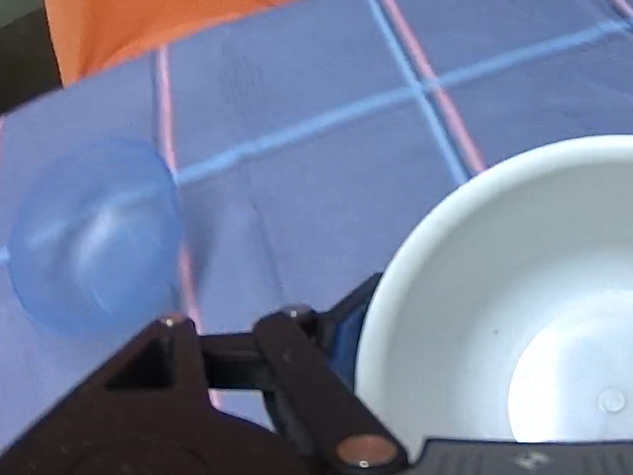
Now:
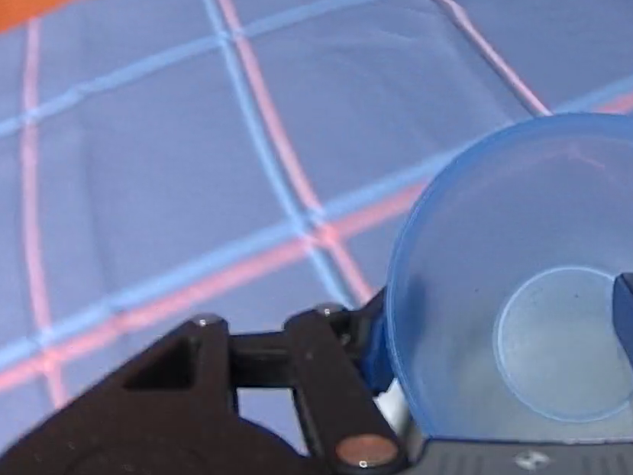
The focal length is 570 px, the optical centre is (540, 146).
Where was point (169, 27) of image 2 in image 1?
[344, 70]
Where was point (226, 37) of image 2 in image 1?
[422, 89]
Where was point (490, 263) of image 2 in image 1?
out of view
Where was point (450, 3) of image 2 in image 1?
out of view
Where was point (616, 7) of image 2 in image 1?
out of view
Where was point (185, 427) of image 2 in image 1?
on the gripper
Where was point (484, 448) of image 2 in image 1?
on the gripper
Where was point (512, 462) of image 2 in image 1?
on the gripper
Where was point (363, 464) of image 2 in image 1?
on the gripper
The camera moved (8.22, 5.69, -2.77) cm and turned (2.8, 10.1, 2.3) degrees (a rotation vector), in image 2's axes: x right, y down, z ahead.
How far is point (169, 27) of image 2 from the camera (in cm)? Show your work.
Match in image 1: (344, 70)
Lens distortion: too large to triangulate
Depth ~ 31.7 cm
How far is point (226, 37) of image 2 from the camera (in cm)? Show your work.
Match in image 1: (422, 89)
Lens distortion: too large to triangulate
Depth ~ 32.2 cm
